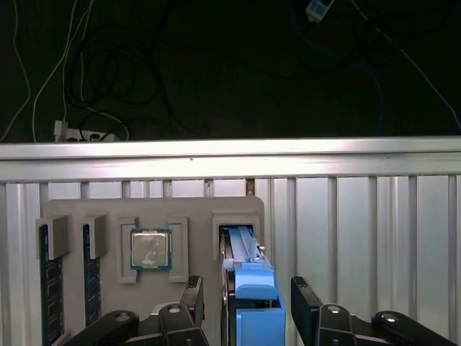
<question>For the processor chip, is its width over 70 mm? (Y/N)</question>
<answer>N</answer>
